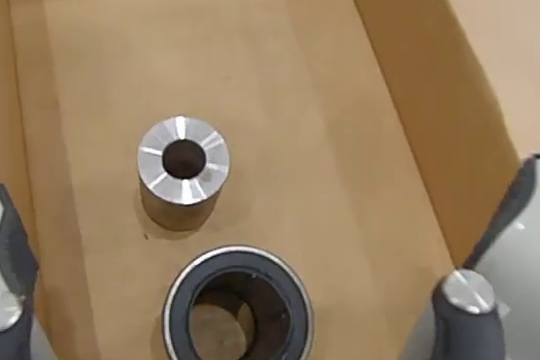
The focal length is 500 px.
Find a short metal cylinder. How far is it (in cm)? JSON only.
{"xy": [180, 154], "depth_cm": 20.6}
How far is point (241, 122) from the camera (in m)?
0.263
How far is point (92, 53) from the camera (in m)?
0.263
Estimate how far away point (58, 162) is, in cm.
24.1
